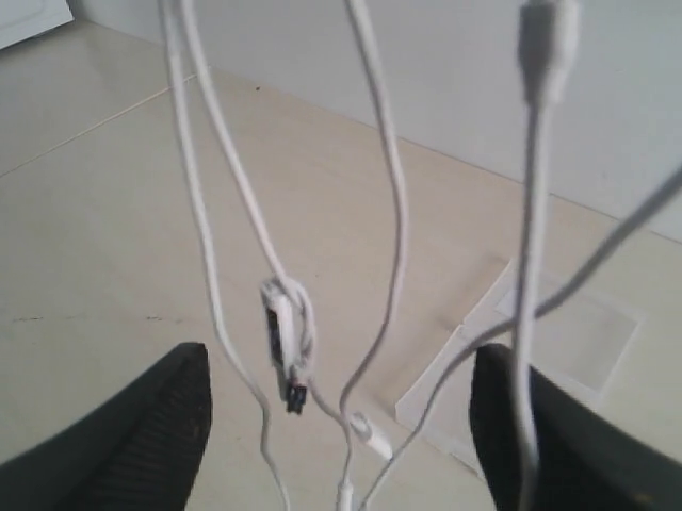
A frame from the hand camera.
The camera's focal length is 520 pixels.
Which of pixel (577,219) or pixel (621,380) is the shorter distance from the camera? Answer in JSON. -> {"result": "pixel (621,380)"}
Tell me: pixel (149,293) or pixel (312,111), which is nearer the camera? Answer in JSON. -> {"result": "pixel (149,293)"}
Looking at this photo, what's the depth of pixel (352,393) (cm)? Answer in JSON. -> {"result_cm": 40.8}
How far off is pixel (646,136) from whoever took this picture (cm)? Answer in JSON. -> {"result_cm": 45.0}
Say the depth of pixel (247,314). Measure in cm. Answer in JSON. -> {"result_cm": 47.5}
